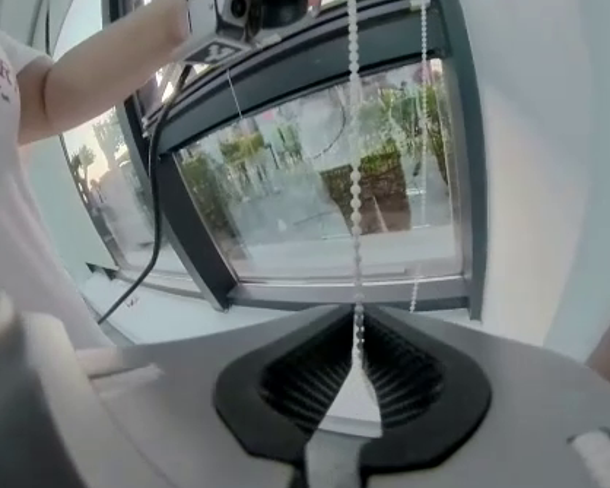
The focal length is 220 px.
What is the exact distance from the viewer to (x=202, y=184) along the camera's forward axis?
0.81 m

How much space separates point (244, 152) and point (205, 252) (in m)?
0.44

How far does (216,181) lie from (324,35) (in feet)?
1.99

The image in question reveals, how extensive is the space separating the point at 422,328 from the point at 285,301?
746 millimetres

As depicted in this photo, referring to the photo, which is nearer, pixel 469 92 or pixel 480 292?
pixel 469 92

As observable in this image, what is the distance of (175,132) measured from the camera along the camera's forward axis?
0.58 metres

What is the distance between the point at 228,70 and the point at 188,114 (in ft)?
0.61

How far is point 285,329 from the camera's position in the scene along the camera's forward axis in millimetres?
89

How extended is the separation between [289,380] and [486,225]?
443mm

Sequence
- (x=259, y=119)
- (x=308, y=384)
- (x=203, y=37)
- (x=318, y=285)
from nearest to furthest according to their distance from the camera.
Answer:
(x=308, y=384) → (x=203, y=37) → (x=259, y=119) → (x=318, y=285)

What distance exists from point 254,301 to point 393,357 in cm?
84.9

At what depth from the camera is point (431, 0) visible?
17.7 cm

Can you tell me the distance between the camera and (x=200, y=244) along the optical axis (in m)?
0.87

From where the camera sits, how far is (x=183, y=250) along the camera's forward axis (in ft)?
2.71

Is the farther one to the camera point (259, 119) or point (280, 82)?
point (259, 119)

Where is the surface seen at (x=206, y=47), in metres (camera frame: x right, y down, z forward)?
(-0.094, -0.155, 0.140)

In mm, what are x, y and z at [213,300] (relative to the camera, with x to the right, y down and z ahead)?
(-387, 240, 953)

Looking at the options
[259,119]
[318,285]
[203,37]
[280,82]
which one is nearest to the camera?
[203,37]

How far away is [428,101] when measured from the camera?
35.6 centimetres

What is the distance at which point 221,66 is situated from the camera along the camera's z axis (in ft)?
1.33

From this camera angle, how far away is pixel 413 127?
1.348 feet

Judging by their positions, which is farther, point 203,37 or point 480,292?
point 480,292

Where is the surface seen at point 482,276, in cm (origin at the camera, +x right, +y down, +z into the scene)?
(38.3, 9.1, 39.3)
